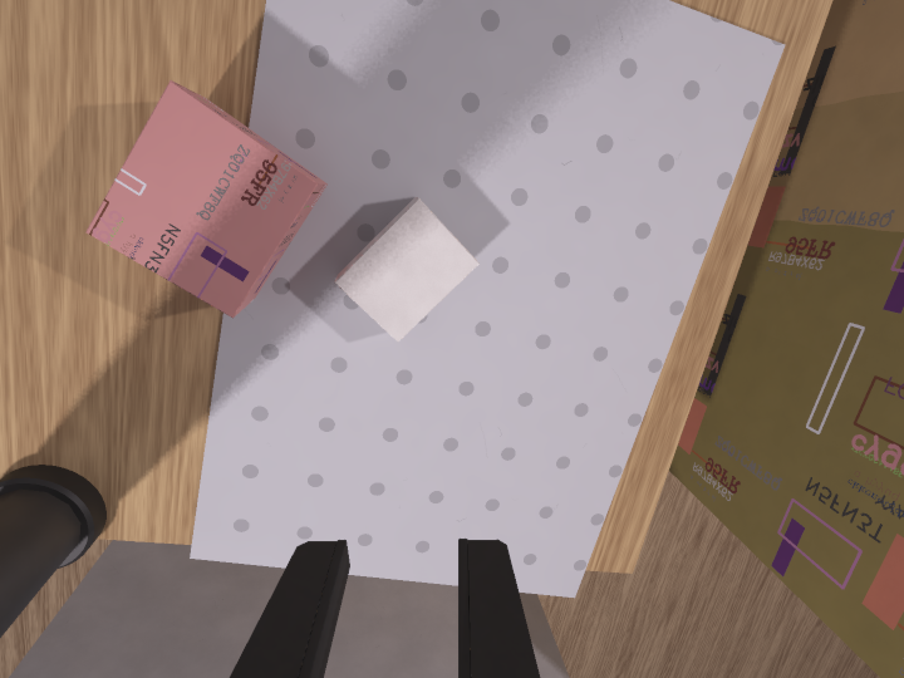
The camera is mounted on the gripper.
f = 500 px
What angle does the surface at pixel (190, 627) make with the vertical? 0°
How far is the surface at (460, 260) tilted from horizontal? 0°
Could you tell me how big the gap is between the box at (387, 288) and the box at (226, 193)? 43 mm
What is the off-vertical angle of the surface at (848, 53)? 0°
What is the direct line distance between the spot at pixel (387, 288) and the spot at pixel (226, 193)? 123 mm
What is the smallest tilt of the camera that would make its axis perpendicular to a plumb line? 71°
